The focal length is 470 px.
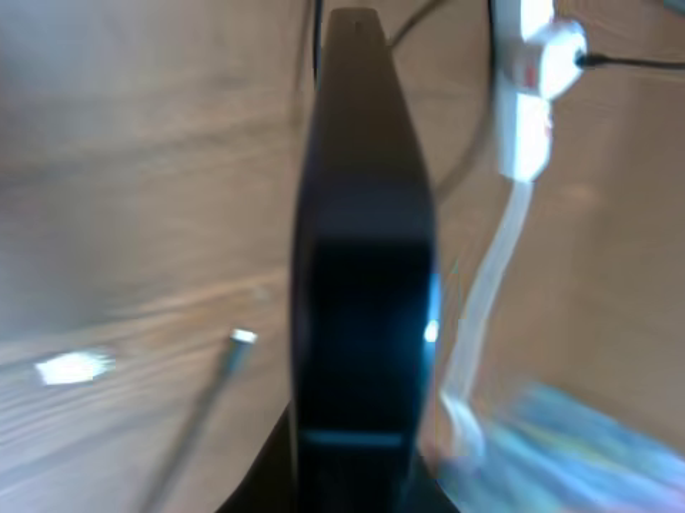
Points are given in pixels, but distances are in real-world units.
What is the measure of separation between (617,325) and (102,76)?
92.2 cm

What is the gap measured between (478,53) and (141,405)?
375mm

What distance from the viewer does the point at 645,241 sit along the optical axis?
2.642 ft

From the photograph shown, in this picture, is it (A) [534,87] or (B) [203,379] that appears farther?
(A) [534,87]

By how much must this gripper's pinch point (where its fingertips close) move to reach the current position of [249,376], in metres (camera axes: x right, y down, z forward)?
(-0.061, 0.051, 0.231)

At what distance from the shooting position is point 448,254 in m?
0.461

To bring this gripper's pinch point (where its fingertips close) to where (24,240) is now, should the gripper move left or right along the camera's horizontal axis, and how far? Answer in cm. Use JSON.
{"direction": "left", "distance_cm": 14.0}

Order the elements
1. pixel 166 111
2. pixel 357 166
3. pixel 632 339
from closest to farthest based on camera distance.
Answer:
pixel 357 166
pixel 166 111
pixel 632 339

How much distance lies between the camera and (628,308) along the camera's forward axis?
84.5 cm

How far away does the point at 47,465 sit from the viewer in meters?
0.242

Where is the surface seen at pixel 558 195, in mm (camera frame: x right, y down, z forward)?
(276, -78, 603)

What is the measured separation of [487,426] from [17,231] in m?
0.638

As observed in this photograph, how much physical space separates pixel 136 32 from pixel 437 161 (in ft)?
0.862

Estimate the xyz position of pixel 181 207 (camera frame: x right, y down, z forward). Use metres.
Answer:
(-0.089, -0.027, 0.254)

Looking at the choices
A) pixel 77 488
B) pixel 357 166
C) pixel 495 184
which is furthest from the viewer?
pixel 495 184

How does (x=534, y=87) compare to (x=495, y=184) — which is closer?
(x=534, y=87)

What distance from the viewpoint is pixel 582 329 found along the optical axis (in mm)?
859

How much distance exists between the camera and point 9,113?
18.7 cm

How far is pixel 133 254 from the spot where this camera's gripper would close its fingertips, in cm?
18.5

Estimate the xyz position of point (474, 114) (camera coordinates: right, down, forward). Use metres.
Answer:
(0.118, -0.128, 0.422)

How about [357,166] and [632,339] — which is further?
[632,339]

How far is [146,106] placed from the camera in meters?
0.225

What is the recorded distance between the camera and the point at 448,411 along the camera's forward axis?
0.568m

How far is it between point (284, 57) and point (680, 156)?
741mm

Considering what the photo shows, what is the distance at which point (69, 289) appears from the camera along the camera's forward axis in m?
0.224

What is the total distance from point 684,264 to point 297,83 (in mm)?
774

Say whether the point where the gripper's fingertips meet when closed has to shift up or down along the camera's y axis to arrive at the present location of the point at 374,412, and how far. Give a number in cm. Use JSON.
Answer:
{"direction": "up", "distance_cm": 1.7}
